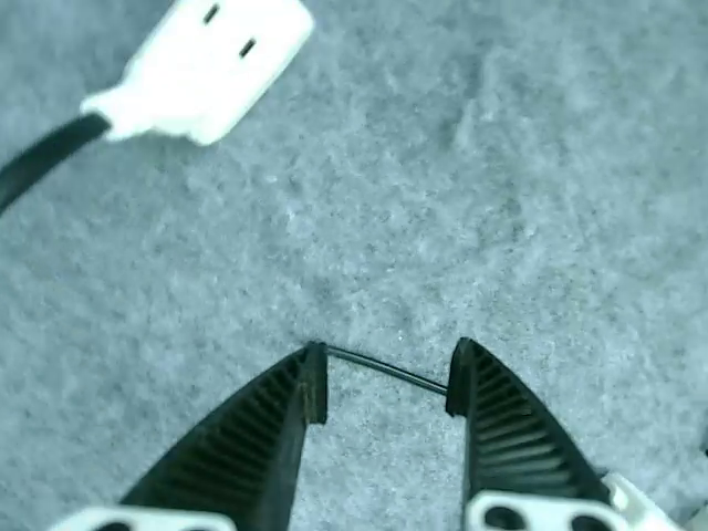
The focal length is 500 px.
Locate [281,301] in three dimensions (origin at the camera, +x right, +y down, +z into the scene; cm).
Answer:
(-3.0, 1.2, 17.4)

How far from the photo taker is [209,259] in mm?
168

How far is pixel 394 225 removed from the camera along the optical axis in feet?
0.558

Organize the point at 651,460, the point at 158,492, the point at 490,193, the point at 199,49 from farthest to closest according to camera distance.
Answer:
the point at 651,460 → the point at 490,193 → the point at 199,49 → the point at 158,492

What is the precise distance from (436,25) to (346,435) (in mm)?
147

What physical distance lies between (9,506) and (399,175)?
193 millimetres

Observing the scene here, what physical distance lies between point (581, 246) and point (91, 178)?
0.544 feet

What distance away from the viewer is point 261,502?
80mm

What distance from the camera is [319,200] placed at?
16.6 cm

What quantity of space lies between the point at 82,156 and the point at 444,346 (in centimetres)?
13.6

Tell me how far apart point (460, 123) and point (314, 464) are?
13.7 cm

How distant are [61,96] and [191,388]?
0.342 ft

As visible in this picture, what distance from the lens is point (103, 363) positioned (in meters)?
0.175

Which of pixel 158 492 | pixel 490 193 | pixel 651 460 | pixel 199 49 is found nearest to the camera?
pixel 158 492

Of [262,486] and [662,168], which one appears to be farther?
[662,168]

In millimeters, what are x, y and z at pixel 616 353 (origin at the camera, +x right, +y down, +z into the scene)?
(95, 33, 192)

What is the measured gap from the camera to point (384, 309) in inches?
7.02

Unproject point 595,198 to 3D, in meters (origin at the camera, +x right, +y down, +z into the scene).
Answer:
(0.079, -0.023, 0.174)

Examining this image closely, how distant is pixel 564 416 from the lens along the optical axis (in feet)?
0.649

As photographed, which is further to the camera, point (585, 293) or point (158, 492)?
point (585, 293)

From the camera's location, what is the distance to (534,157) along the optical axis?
6.63 inches

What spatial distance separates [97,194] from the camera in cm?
15.9

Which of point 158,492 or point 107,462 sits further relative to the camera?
point 107,462
